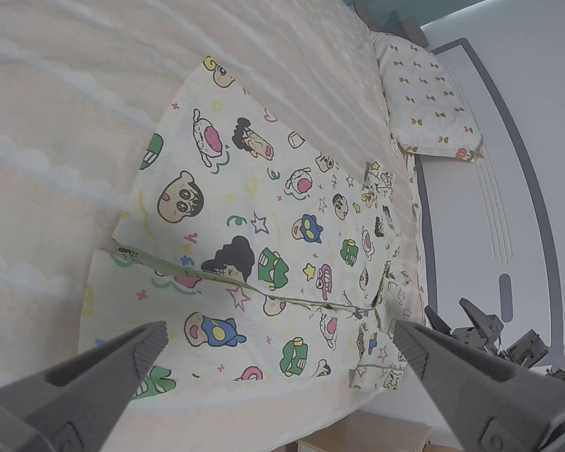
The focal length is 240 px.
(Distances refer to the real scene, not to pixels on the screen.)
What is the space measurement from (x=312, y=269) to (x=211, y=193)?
0.161m

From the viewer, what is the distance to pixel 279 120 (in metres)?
0.305

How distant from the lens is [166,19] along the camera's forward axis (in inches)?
8.12

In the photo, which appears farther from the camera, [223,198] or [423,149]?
[423,149]

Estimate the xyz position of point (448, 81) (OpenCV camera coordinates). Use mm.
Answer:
(749, -632, 842)

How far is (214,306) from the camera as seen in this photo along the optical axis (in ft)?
0.625

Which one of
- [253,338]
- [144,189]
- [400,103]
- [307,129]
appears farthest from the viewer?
[400,103]

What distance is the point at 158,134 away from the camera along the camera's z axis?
19.5 cm

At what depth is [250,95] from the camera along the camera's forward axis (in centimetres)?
27.3

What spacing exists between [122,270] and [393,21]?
1.788 metres

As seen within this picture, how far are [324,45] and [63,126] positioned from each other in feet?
1.922

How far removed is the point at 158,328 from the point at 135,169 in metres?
0.148

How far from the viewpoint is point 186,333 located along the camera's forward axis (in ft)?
0.560

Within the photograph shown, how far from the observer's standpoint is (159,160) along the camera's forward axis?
19.5 cm

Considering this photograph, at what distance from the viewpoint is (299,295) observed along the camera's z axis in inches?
11.04

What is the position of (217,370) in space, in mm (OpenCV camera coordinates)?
(-56, 128, 194)

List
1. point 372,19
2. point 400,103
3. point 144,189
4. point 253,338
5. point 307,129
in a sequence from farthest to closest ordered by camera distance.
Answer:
point 372,19
point 400,103
point 307,129
point 253,338
point 144,189

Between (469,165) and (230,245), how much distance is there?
99.6 cm

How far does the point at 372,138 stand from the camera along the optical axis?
59.3 centimetres

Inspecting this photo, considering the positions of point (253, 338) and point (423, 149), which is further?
point (423, 149)

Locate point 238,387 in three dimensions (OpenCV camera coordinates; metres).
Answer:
(-0.044, 0.164, 0.220)

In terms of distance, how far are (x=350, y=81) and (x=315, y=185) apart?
0.416m

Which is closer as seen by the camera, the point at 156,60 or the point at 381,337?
the point at 156,60
